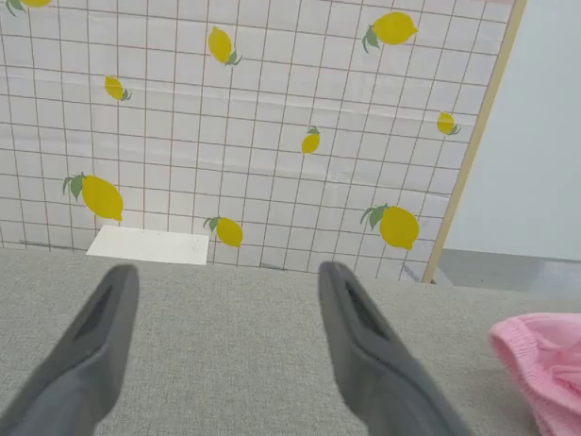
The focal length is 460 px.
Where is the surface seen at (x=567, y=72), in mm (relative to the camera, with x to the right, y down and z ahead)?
(566, -301, 1076)

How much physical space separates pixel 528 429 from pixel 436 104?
699mm

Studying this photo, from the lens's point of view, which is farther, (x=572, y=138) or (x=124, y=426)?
(x=572, y=138)

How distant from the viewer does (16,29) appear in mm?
747

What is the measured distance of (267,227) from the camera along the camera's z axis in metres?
0.962

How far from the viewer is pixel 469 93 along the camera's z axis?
89.7 centimetres

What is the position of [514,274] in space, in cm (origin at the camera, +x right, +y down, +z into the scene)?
(56.5, 14.6, 128.8)

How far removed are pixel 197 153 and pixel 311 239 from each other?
0.295 meters

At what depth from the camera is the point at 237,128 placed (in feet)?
2.858

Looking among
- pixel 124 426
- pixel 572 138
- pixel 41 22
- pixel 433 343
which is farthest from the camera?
pixel 572 138

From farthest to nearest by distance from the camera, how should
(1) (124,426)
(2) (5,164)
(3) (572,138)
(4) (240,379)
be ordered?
(3) (572,138), (2) (5,164), (4) (240,379), (1) (124,426)

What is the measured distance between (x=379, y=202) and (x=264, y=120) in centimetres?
28.2

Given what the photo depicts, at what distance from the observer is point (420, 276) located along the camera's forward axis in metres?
1.042

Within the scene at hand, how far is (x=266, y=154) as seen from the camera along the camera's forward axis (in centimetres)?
89.8

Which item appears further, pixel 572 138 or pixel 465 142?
pixel 572 138

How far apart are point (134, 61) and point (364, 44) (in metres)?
0.398

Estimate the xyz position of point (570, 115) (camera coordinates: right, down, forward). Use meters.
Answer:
(0.595, -0.219, 1.119)

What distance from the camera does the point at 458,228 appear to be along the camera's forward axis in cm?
121.0

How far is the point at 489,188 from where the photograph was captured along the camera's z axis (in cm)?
117.3

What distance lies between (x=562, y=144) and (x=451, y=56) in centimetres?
44.5

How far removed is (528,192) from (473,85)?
41.5cm

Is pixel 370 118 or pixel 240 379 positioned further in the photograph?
pixel 370 118

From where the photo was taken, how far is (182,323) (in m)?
0.327
